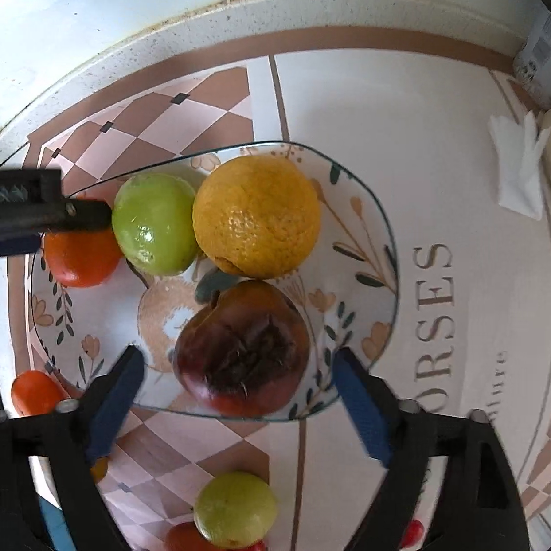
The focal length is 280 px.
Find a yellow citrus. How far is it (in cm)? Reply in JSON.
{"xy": [256, 216], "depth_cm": 10.7}
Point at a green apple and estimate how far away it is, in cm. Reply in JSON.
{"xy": [154, 222], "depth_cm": 13.2}
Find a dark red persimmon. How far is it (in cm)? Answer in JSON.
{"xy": [243, 352], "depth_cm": 10.1}
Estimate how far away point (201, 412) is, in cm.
14.7
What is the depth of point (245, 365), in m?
0.10
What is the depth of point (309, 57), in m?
0.17
